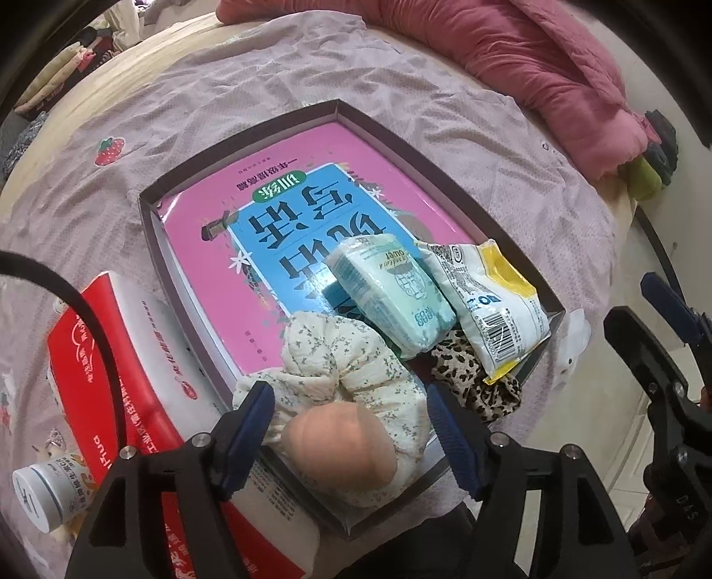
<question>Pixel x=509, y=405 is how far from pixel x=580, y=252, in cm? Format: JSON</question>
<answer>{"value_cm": 22.4}</answer>
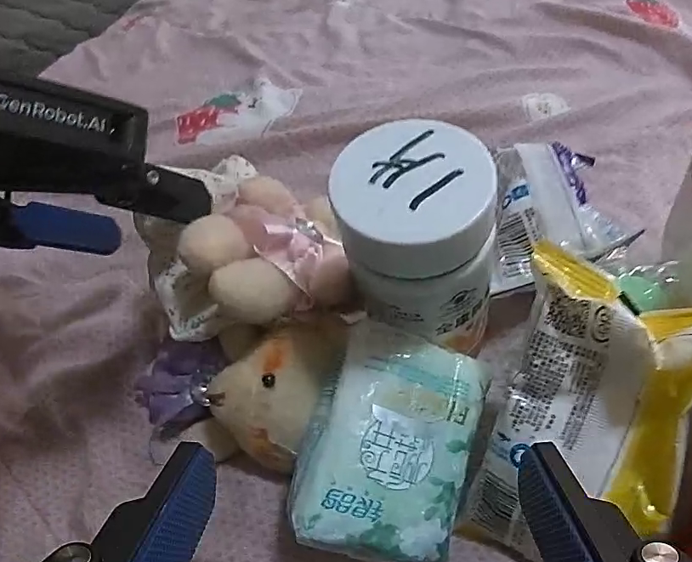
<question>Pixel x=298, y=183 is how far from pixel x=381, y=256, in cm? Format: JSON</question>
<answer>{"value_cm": 16.4}</answer>
